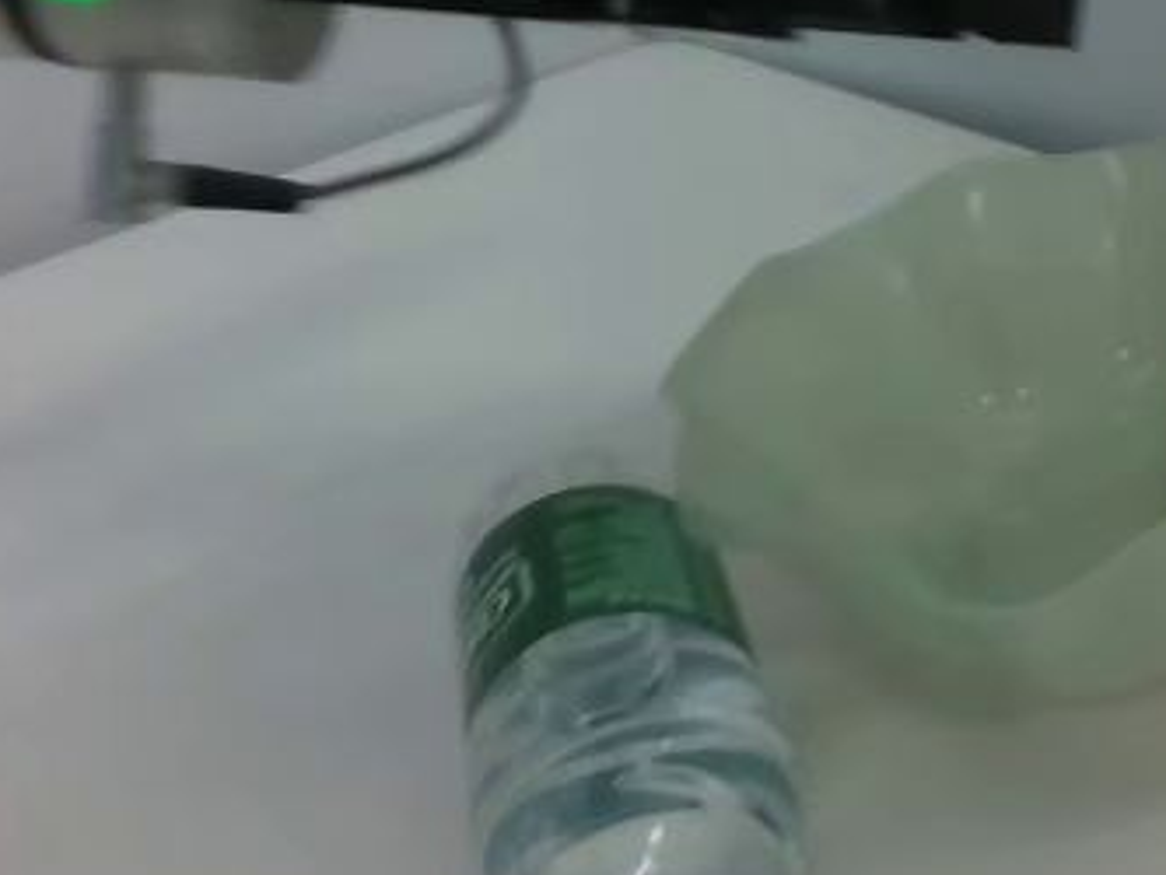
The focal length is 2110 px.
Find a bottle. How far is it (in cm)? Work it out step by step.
Pixel: (635, 813)
Opposite edges: (479, 843), (793, 791)
Span in the image = √((793 − 479)² + (843 − 791)²) = 318 px
Actual span ≈ 5.6 cm
Depth = focal length × actual span ÷ span in the image = 2110 × 5.6 ÷ 318 = 37.2 cm
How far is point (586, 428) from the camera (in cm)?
60.9
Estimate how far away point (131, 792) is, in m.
0.486
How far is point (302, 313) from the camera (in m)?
0.729
